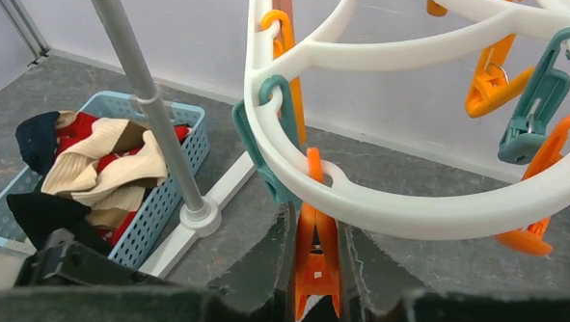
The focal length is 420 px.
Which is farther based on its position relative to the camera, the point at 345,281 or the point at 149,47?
the point at 149,47

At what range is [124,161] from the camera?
1.955 ft

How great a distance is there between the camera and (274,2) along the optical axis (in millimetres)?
198

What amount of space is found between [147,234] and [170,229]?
4.2 cm

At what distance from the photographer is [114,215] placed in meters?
0.564

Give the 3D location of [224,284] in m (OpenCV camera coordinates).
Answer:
(-0.011, 0.023, 0.079)

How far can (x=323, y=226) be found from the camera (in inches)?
4.79

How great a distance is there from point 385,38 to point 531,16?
1.576ft

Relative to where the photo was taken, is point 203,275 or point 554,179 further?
point 203,275

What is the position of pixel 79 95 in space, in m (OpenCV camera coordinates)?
(-0.411, -0.131, 0.881)

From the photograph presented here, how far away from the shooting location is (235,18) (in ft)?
2.317

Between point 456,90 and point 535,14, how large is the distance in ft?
1.625

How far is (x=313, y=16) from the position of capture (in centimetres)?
63.1

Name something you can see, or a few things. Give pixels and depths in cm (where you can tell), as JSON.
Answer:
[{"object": "blue basket", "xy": [163, 198], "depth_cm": 61.5}, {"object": "white oval hanger", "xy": [439, 206]}, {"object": "orange clothespin", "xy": [315, 266]}]

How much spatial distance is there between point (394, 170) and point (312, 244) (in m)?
0.580

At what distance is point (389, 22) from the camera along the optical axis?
22.88 inches

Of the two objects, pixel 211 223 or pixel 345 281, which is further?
pixel 211 223

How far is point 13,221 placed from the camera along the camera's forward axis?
2.076 ft
